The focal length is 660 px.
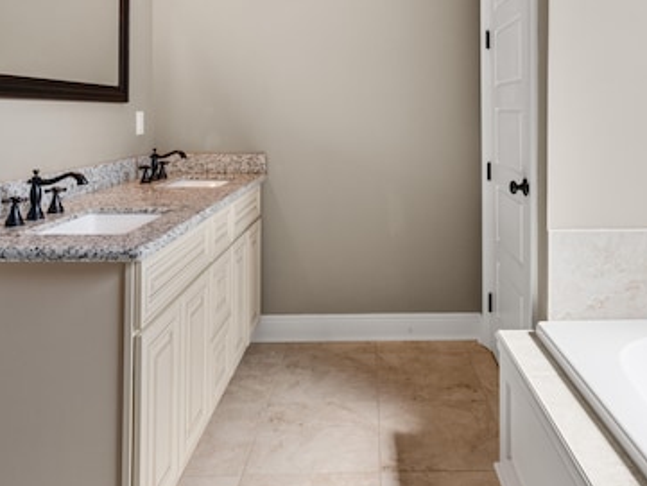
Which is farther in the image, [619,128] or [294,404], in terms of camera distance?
[294,404]

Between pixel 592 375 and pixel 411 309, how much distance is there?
2085 millimetres

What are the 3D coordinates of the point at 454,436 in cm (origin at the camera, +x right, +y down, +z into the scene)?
(49, 72, 250)

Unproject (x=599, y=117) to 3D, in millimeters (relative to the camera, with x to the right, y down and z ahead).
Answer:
(818, -371, 1881)

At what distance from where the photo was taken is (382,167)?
3555 mm

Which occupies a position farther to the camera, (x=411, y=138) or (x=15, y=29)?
(x=411, y=138)

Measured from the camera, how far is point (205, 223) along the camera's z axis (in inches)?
92.6

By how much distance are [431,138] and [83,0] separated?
1.79m

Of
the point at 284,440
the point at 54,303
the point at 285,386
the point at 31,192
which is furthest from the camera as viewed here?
the point at 285,386

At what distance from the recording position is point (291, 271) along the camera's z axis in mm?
3639

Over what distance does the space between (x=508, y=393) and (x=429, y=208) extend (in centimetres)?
169

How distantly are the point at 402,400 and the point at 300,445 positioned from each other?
1.82ft

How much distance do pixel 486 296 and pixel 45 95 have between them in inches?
87.1

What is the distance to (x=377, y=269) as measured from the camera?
11.9 ft

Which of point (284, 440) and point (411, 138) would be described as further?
point (411, 138)

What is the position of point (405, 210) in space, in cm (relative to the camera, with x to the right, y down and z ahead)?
(45, -18, 357)

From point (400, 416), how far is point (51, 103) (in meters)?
1.77

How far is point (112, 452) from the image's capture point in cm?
170

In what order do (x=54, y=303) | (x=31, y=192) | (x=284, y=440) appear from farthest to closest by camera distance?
1. (x=284, y=440)
2. (x=31, y=192)
3. (x=54, y=303)

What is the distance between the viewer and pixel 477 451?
2.38 metres

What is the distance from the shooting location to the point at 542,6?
1.93 metres

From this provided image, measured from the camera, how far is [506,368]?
1975 millimetres

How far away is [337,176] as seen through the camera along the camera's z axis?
358 cm
